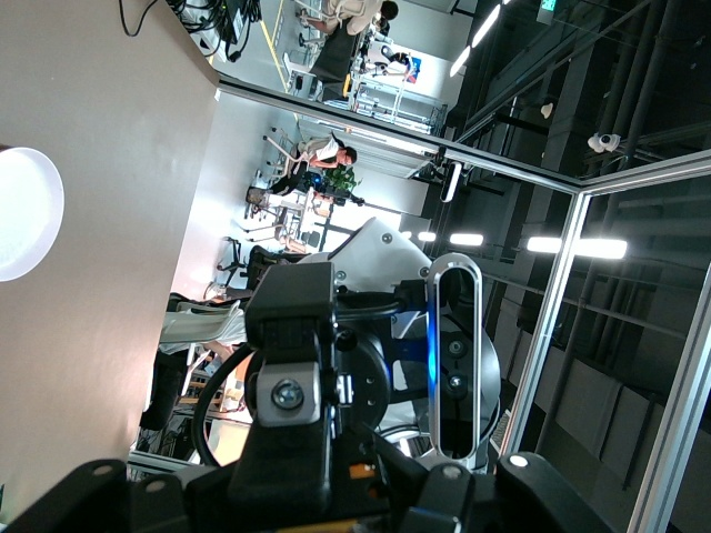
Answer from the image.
1. Tell me how far into the scene point (118, 76) sits, measured from the camera. (Unit: cm) Number only.
74.7
2. Give the depth of point (156, 335) relative to the camera. (Unit: cm) Number only.
126.9
3. In this picture, how far from the camera is point (49, 120), in cm? Number only.
61.2
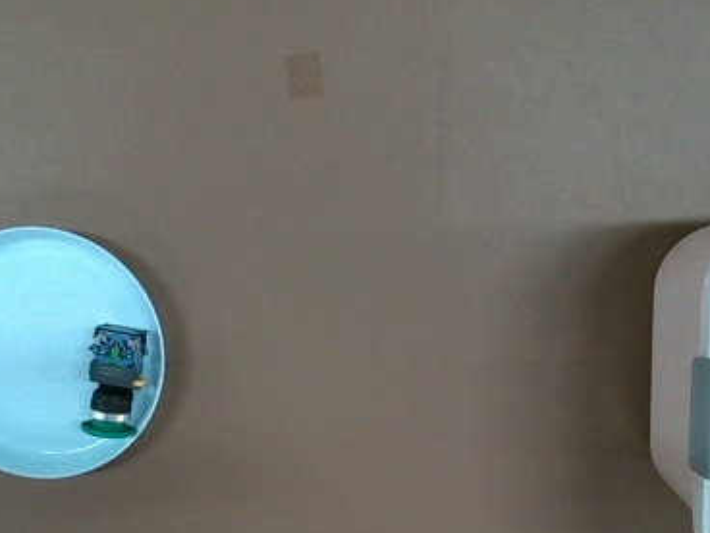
4. Tell me how far into the scene point (107, 246) sits, measured from the camera. (Unit: cm) Number only.
53.3
5. Give the depth of point (134, 470) relative to the camera. (Unit: cm) Number only.
54.3
6. In this picture, how far from the camera is point (419, 333), in cm? Number only.
54.3
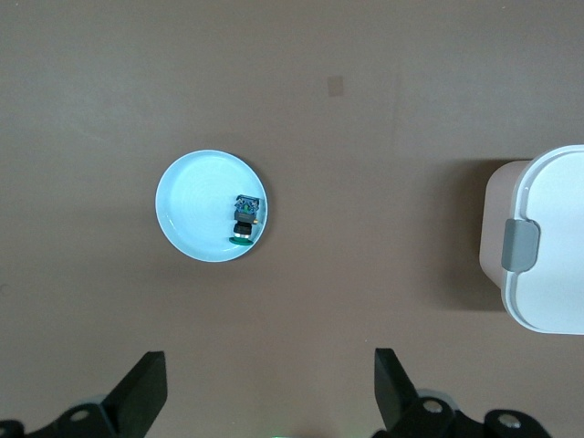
7. Tell me how far into the scene point (214, 123) sits, measured from the camera. (Unit: cm) Number only.
56.5
8. Give the depth of point (314, 198) relative to the camera. (Unit: cm) Number only.
58.0
9. In this picture, how far from the camera is point (114, 405), in cm? Number only.
11.3
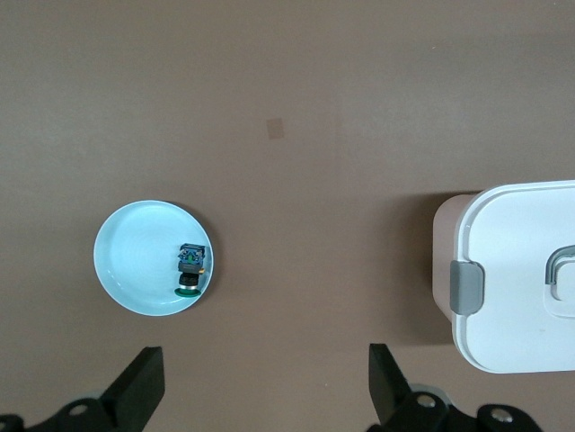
10. Tell me how far into the scene point (57, 166) sits, measured from the camera. (Unit: cm) Number only.
53.3
11. Give the depth of point (256, 160) relative to the camera. (Unit: cm) Number only.
53.5
12. In this picture, how far from the camera is point (213, 34), in cm? Number only.
50.9
